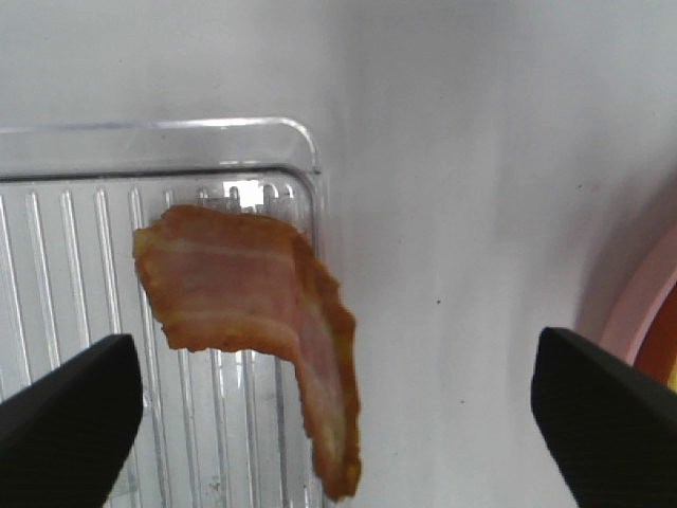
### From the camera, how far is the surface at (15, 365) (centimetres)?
18.3 centimetres

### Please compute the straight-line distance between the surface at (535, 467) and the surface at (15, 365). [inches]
7.6 inches

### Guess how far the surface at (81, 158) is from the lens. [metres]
0.172 metres

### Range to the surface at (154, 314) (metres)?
0.173 metres

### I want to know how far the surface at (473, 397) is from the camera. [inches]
7.6 inches

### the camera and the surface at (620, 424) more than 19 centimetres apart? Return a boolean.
false

